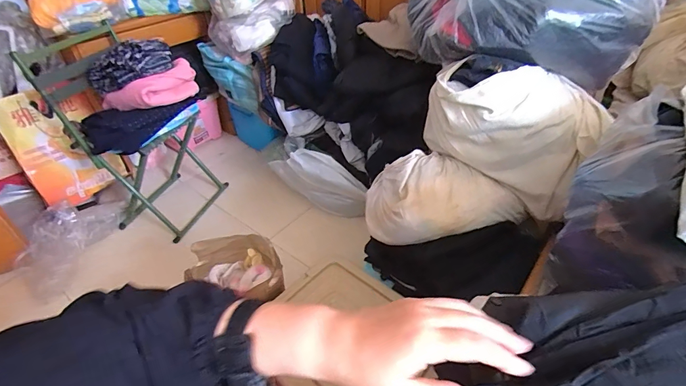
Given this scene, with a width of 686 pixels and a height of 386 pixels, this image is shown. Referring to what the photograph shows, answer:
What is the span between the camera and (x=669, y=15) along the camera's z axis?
1220 millimetres

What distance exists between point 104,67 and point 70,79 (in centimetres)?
15.4

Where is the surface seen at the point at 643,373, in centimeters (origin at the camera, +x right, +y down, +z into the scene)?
(23.6, 14.1, 28.7)

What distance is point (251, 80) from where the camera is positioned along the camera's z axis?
5.010ft

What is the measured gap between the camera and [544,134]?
757mm

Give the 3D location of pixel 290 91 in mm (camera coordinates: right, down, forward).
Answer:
(-210, -403, 1452)

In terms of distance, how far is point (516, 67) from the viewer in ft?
2.475

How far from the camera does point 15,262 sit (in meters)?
1.325

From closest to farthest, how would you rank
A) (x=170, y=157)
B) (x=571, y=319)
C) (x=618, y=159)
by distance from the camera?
(x=571, y=319) < (x=618, y=159) < (x=170, y=157)

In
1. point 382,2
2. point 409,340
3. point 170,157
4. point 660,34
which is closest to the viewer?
point 409,340

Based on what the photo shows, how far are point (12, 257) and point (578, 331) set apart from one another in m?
1.730

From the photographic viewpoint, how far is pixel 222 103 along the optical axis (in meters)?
1.874

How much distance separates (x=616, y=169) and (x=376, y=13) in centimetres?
149.4

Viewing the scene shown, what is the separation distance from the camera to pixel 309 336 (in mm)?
312

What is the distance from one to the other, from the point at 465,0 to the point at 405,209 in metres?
0.488

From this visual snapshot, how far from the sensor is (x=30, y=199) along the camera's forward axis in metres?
1.589

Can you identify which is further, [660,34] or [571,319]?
[660,34]

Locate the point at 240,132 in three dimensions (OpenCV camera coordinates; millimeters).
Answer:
(-574, -338, 2056)

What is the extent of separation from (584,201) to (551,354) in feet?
1.223

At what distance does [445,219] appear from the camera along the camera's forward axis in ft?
2.570

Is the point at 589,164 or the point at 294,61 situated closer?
the point at 589,164

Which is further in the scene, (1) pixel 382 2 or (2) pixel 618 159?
(1) pixel 382 2

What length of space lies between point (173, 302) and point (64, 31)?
1458 millimetres
